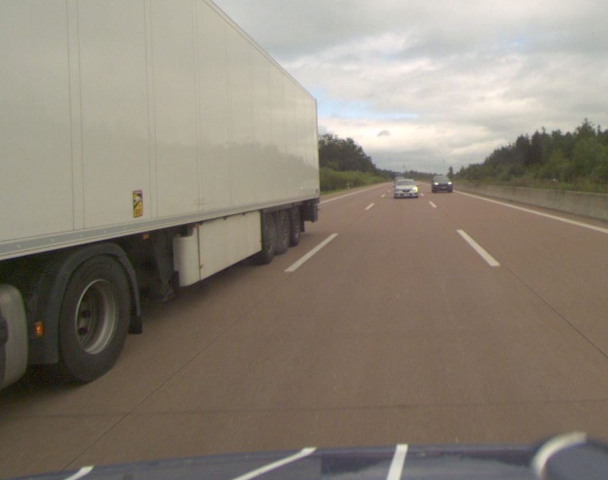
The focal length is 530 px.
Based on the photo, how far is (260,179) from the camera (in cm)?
929

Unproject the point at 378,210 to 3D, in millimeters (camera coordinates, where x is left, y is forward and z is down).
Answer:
(-3769, 25216, -1413)

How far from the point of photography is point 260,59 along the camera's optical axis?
30.4 feet

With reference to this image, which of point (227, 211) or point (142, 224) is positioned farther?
point (227, 211)

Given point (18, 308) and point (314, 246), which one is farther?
point (314, 246)

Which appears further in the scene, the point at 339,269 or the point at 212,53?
the point at 339,269

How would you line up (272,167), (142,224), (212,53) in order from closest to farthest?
(142,224), (212,53), (272,167)

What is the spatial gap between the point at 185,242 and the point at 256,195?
2.54 m

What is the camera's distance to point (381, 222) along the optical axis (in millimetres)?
18775

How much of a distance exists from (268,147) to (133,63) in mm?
4751

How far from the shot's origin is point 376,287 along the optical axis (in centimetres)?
804

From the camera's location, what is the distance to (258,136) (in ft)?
30.3

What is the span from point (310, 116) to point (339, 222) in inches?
247

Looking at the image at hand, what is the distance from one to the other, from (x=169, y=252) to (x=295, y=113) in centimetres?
668

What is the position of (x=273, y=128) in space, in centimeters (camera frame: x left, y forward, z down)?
(50, 1021, -216)

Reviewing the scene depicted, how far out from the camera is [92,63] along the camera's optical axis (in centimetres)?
449

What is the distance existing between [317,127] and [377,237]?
144 inches

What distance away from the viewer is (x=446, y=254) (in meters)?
10.7

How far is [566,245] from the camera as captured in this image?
35.4 ft

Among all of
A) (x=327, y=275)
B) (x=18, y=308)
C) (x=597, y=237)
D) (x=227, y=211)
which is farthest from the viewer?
(x=597, y=237)

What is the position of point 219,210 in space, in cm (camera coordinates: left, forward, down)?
(103, 730, -42)

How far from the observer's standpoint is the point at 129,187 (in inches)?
200

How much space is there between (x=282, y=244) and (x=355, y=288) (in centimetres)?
347
